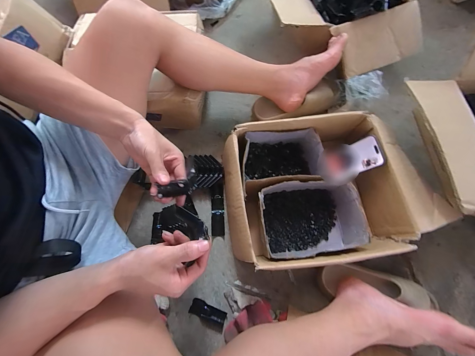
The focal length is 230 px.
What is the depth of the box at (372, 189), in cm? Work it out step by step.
Opposite edges: (225, 205), (415, 205)
Actual span ≈ 43.9 cm
Span in pixels = 415 - 225 = 190 px
Depth = focal length × actual span / span in pixels = 230 × 43.9 / 190 = 53.1 cm
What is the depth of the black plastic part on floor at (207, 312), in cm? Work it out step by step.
Opposite edges: (191, 304), (224, 322)
Actual span ≈ 8.5 cm
Span in pixels = √((224 - 191)² + (322 - 304)²) = 38 px
Depth = focal length × actual span / span in pixels = 230 × 8.5 / 38 = 51.4 cm
